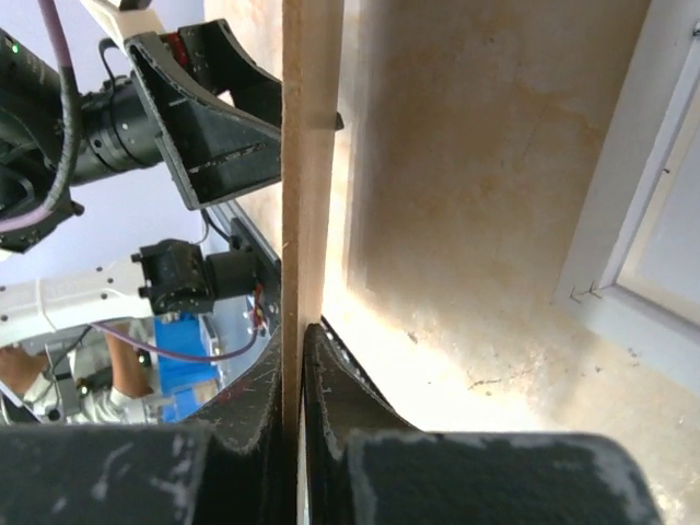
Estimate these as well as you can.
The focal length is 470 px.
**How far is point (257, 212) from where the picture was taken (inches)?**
Roughly 24.6in.

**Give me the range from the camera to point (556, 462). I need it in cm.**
3.3cm.

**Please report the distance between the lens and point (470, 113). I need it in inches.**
10.2in from the camera.

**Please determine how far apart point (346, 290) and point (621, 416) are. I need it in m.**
~0.248m

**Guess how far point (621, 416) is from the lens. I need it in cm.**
It's about 21.6cm away.

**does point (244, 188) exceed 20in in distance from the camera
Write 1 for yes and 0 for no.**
0

